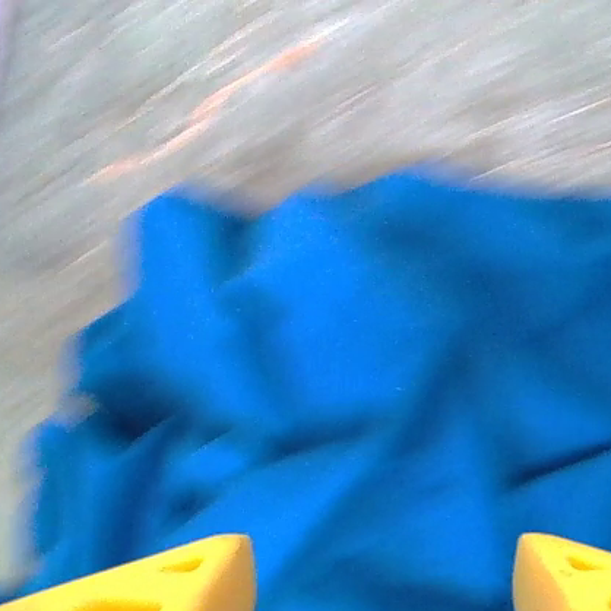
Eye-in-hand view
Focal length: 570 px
After a 140 millimetres push forward along its pointing axis, is the end effector still shy of the blue cloth at pixel (383, 379)?

Nope

